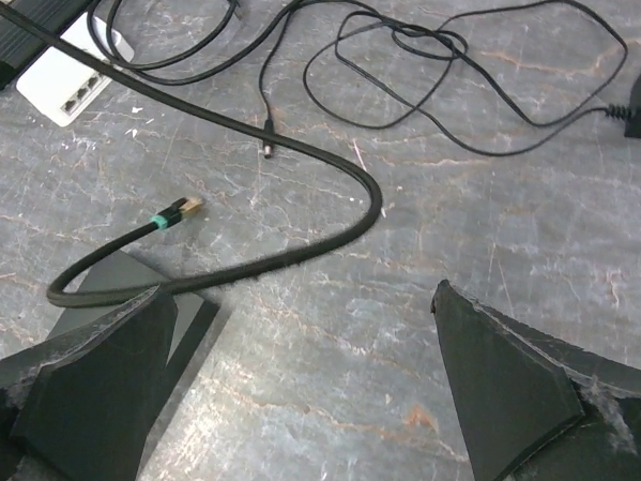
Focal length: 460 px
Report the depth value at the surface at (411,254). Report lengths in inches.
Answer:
Approximately 12.4 inches
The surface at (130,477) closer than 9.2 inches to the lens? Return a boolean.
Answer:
True
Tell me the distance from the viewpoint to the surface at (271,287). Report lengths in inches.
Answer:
Approximately 13.0 inches
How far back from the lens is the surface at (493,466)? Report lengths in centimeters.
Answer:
Approximately 10.4 centimeters
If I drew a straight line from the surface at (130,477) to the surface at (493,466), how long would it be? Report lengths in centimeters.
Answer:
Approximately 8.6 centimeters
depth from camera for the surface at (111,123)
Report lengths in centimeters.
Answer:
Approximately 42.3 centimeters
